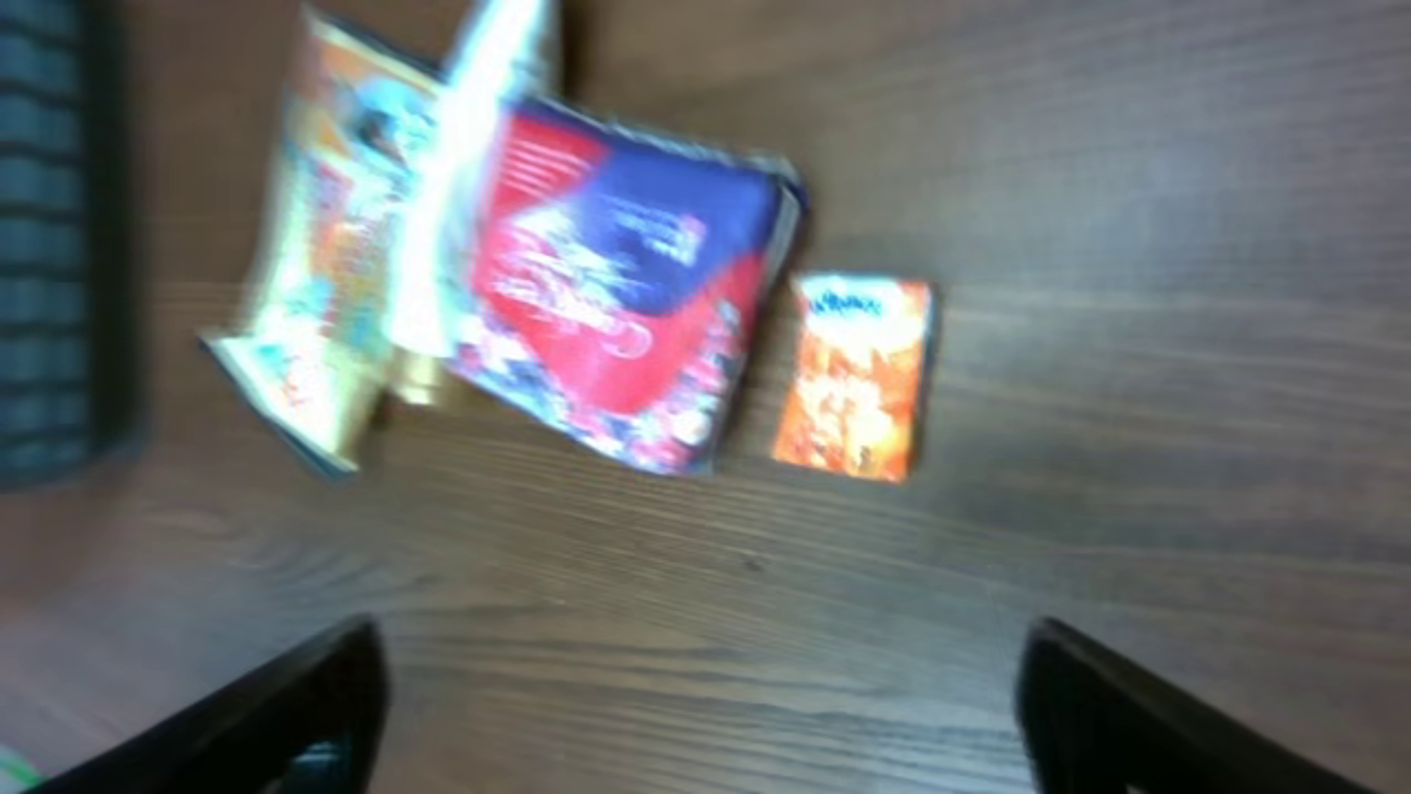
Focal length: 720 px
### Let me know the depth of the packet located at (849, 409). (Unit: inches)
10.4

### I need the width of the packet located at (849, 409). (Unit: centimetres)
4.4

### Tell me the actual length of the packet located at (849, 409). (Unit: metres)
0.073

